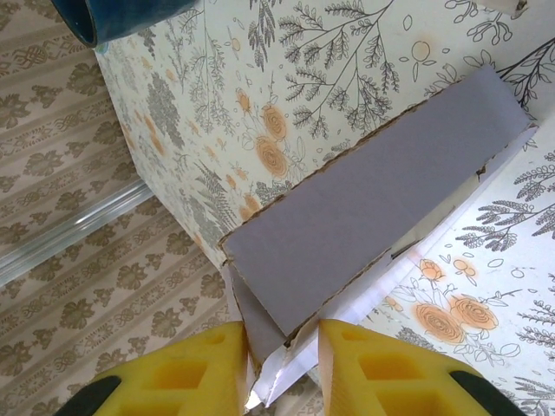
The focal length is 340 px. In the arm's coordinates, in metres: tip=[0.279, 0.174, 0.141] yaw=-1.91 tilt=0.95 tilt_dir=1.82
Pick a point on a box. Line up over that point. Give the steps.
Box: pixel (309, 260)
Spot straight below the gripper: (284, 336)
Offset right in the picture ≈ -0.006 m, ignoring height (the point only appears right of the landing spot because of the viewpoint)
Offset up in the picture ≈ 0.018 m
Picture right, in the arm's axes = (cos(yaw), sin(yaw)) = (cos(-1.91), sin(-1.91)) = (-0.333, -0.943)
Picture up, in the arm's axes = (-sin(yaw), cos(yaw)) = (0.943, -0.333)
Move = offset right · picture right + offset up · picture up = -0.006 · (-0.333, -0.943) + 0.018 · (0.943, -0.333) = (0.019, 0.000) m
New position = tip + move = (0.279, 0.174) + (0.019, 0.000) = (0.298, 0.174) m
Distance to move = √(0.019² + 0.000²) = 0.019 m
Lined up to begin with (within 0.02 m)? 0.019 < 0.02, so yes
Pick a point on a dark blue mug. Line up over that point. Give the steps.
Dark blue mug: pixel (97, 22)
Spot straight below the gripper: (284, 336)
Offset right in the picture ≈ -0.211 m
Offset up in the picture ≈ 0.006 m
Picture right, in the arm's axes = (cos(yaw), sin(yaw)) = (cos(-1.91), sin(-1.91)) = (-0.333, -0.943)
Picture up, in the arm's axes = (-sin(yaw), cos(yaw)) = (0.943, -0.333)
Move = offset right · picture right + offset up · picture up = -0.211 · (-0.333, -0.943) + 0.006 · (0.943, -0.333) = (0.076, 0.197) m
New position = tip + move = (0.279, 0.174) + (0.076, 0.197) = (0.355, 0.371) m
Distance to move = √(0.076² + 0.197²) = 0.211 m
Lined up to begin with (within 0.02 m)? 0.211 ≥ 0.02, so no
